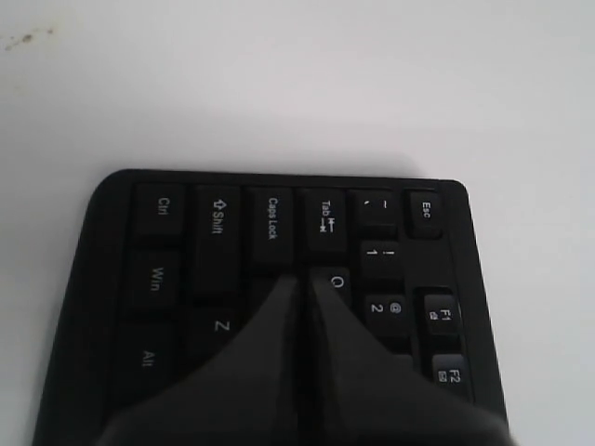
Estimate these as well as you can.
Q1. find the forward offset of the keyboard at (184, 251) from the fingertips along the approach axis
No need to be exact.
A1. 4 centimeters

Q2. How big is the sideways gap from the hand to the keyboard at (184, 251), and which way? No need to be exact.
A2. left by 4 centimeters

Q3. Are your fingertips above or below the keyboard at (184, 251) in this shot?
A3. below

